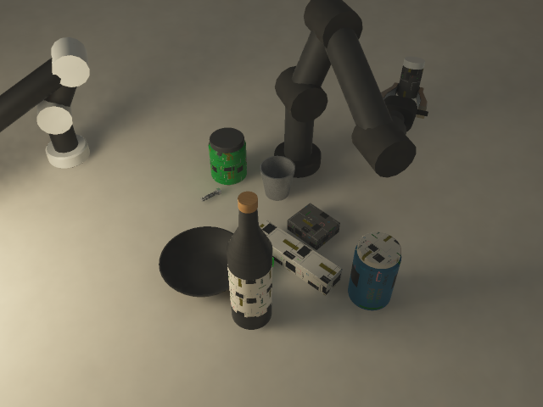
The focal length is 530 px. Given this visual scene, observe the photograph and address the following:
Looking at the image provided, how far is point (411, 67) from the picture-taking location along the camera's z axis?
1.228m

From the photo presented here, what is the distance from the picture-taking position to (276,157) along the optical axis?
1.209 meters

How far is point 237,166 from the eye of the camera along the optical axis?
1214 millimetres

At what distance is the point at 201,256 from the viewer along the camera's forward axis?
3.591 ft

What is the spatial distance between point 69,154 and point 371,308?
793 millimetres

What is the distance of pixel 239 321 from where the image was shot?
97.1 centimetres

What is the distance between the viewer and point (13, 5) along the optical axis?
6.329 ft

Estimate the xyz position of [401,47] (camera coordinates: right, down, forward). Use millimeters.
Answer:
(417, -502, 1720)

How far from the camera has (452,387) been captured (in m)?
0.903

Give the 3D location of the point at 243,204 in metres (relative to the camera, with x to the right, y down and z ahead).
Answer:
(-0.042, 0.002, 0.783)

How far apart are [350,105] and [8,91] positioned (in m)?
0.713

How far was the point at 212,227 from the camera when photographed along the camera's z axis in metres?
1.098

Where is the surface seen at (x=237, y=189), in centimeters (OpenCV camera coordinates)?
(-7.9, -3.3, 124.4)

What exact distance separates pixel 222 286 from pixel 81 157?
1.723 feet

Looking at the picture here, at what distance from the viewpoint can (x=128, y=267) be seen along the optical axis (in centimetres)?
107.8

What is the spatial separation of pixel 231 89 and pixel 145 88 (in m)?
0.250

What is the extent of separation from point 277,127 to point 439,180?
433mm

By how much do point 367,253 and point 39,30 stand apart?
145.2cm
